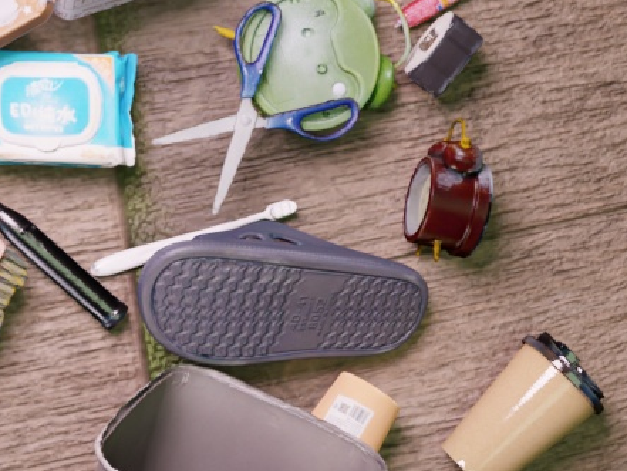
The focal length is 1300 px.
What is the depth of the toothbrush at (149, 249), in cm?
107.8
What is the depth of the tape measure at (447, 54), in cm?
109.4
